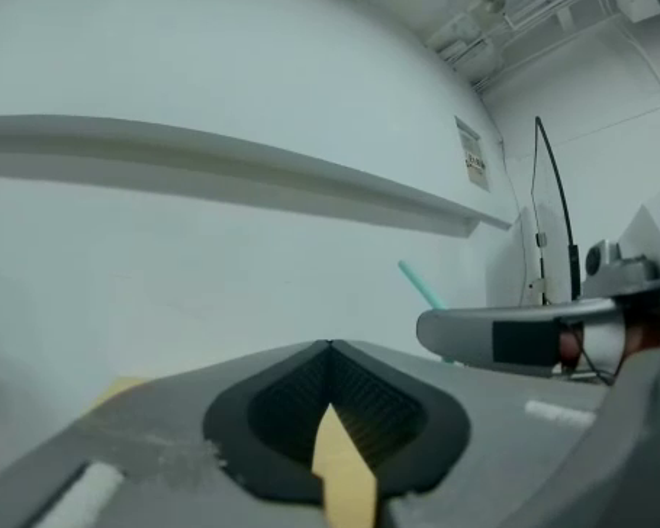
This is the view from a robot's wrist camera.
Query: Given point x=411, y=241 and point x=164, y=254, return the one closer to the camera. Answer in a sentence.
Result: The nearer one is point x=164, y=254.
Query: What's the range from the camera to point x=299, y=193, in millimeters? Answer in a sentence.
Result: That's 773 mm.
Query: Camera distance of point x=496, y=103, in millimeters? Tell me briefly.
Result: About 1552 mm.
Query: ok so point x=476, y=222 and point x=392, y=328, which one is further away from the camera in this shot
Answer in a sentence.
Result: Point x=476, y=222 is farther.
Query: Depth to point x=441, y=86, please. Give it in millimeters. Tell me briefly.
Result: About 1208 mm.
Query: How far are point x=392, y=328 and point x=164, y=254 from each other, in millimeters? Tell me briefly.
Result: approx 915 mm
